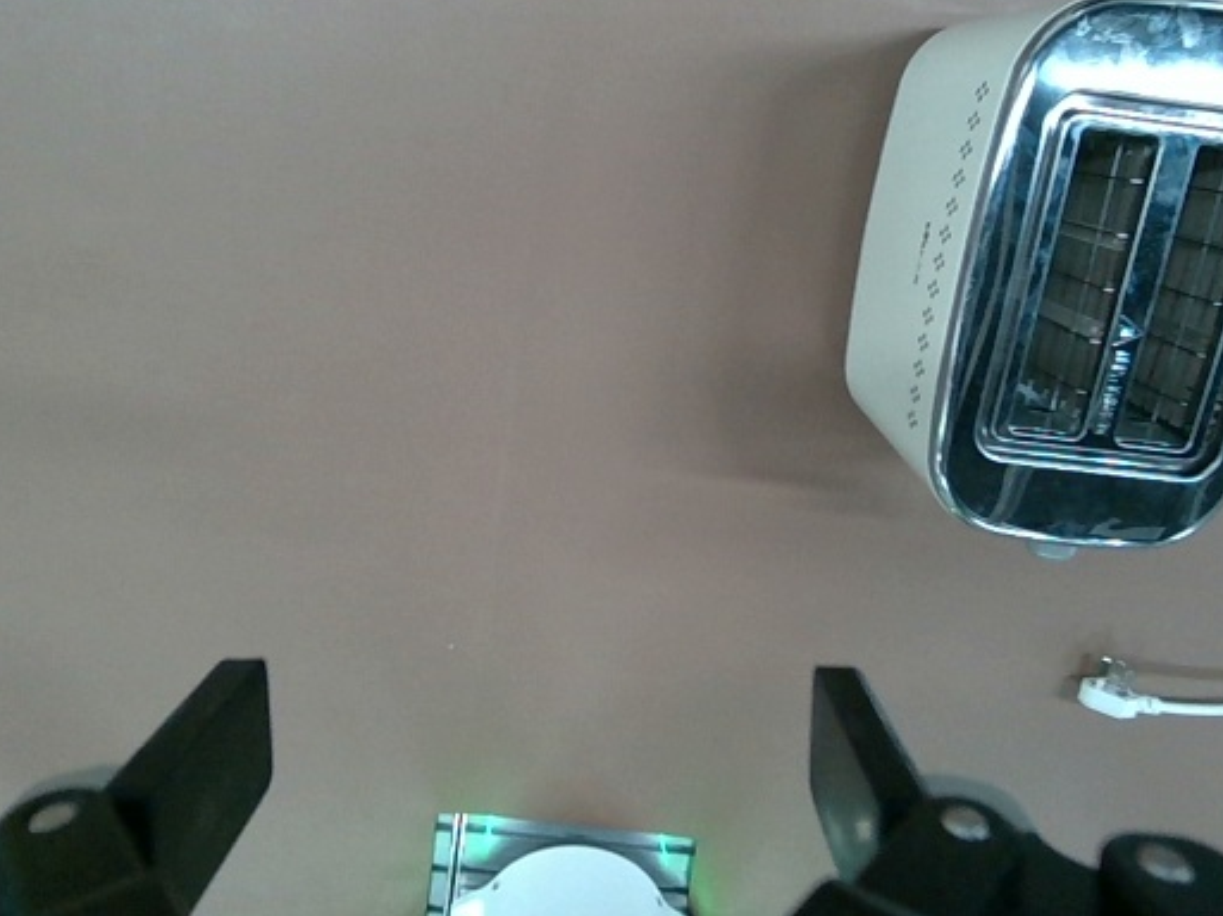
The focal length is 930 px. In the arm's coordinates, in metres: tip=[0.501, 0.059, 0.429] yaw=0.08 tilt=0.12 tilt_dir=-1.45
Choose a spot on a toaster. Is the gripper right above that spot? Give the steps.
Toaster: pixel (1104, 189)
Spot straight below the gripper: (580, 283)
Error right in the image ≈ 0.247 m
Error up in the image ≈ 0.065 m
Image right, in the arm's axes = (cos(yaw), sin(yaw)) = (cos(0.08), sin(0.08)) = (0.997, 0.080)
Image up, in the arm's axes = (-sin(yaw), cos(yaw)) = (-0.080, 0.997)
Move = error right × image right + error up × image up = 0.247 × (0.997, 0.080) + 0.065 × (-0.080, 0.997) = (0.241, 0.085) m
Goal = tip + move = (0.501, 0.059) + (0.241, 0.085) = (0.742, 0.144) m
Length of the move = √(0.241² + 0.085²) = 0.256 m
Lined up (within 0.02 m)? 0.256 ≥ 0.02, so no
